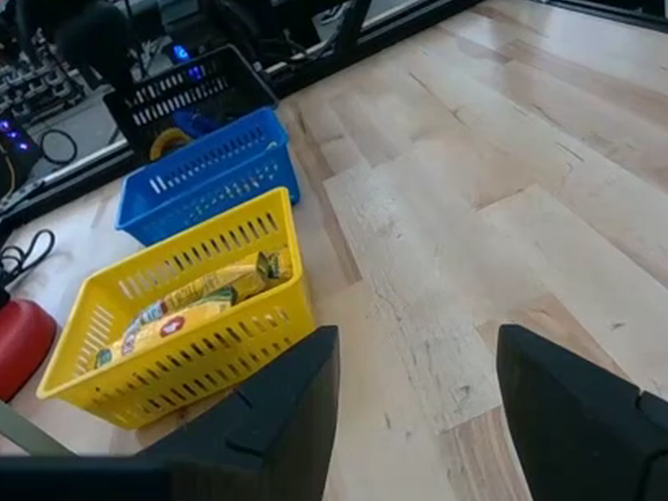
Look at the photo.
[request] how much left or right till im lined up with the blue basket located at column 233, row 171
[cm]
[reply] 12.2 centimetres to the left to line up with the blue basket located at column 233, row 171.
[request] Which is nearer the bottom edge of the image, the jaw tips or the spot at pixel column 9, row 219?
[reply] The jaw tips are nearer the bottom of the image than the spot at pixel column 9, row 219.
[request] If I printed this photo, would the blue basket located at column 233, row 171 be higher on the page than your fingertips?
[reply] Yes.
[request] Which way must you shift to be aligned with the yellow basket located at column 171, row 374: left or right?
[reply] Looks like left.
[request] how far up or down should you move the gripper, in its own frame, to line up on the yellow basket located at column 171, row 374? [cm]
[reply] For the arm to point straight at the yellow basket located at column 171, row 374, its up/down shift in the gripper's own frame is 10.5 centimetres down.
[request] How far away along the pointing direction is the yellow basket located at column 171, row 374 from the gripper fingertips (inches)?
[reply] About 5.9 inches, forward only.
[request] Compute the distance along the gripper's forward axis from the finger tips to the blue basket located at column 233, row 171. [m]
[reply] I'd say 0.314 metres.
